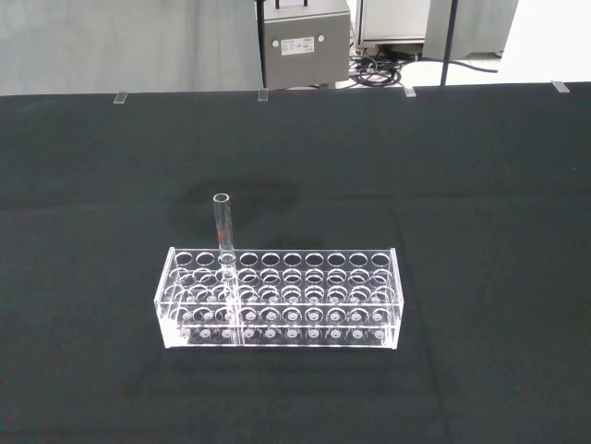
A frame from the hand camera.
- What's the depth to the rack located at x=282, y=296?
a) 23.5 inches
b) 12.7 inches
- a
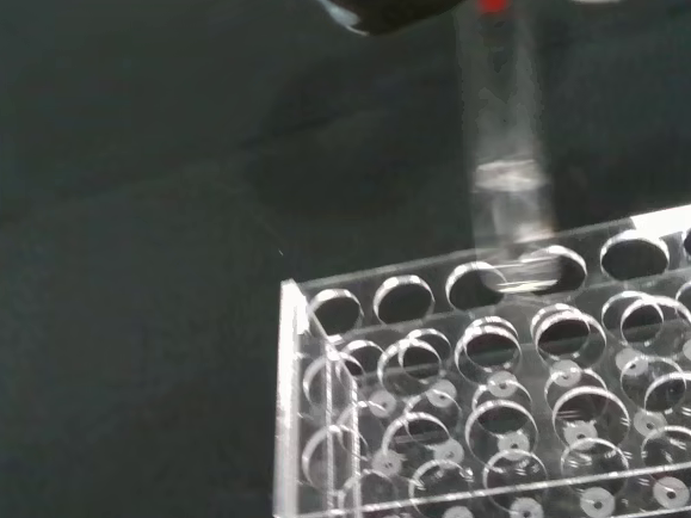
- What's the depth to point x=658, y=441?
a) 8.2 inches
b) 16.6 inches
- a
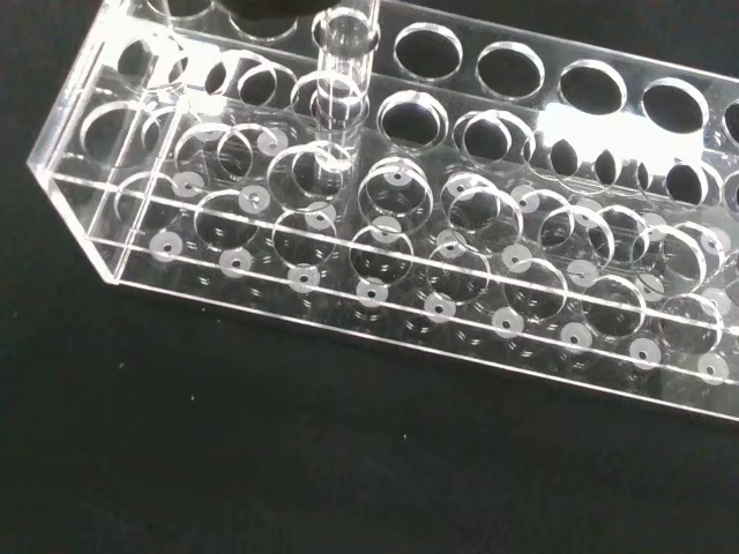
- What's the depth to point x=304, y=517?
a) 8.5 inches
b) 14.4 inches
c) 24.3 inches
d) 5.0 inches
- a
